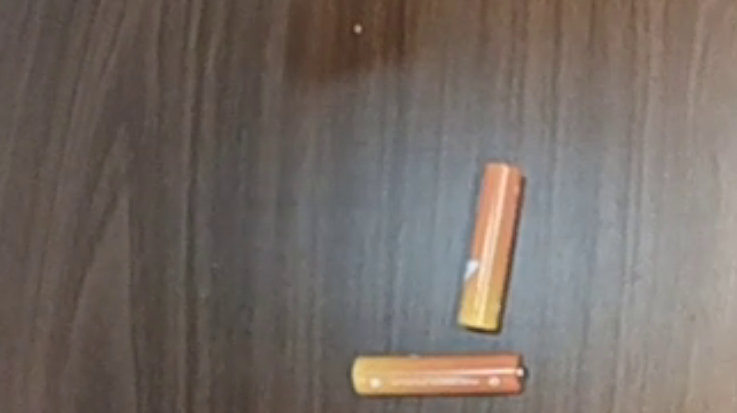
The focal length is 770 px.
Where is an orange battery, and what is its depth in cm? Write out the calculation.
Position in the image: (490, 262)
Opposite edges: (477, 330), (505, 165)
Size in the image = √((505 - 477)² + (330 - 165)²) = 167 px
True size ≈ 4.4 cm
Distance from the camera = focal length × true size / size in the image = 770 × 4.4 / 167 = 20.3 cm
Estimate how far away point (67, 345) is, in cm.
22.1
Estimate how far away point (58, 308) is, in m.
0.224
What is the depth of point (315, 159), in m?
0.219
